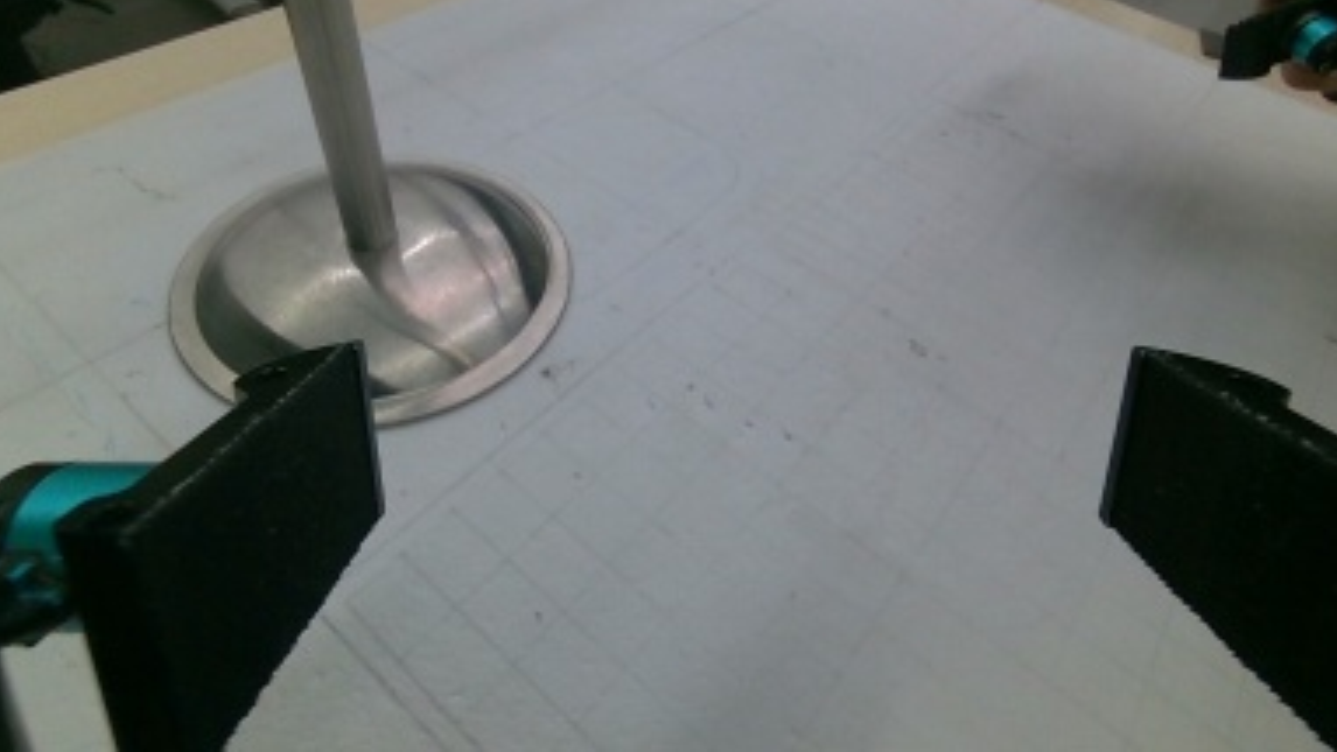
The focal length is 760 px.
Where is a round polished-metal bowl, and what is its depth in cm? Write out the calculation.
Position in the image: (449, 306)
Edge pixels: (173, 293), (565, 293)
Size in the image = 565 − 173 = 392 px
Actual size ≈ 14.3 cm
Depth = focal length × actual size / size in the image = 760 × 14.3 / 392 = 27.7 cm
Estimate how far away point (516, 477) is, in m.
0.247
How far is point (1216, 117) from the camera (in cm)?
46.3
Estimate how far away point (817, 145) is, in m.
0.395
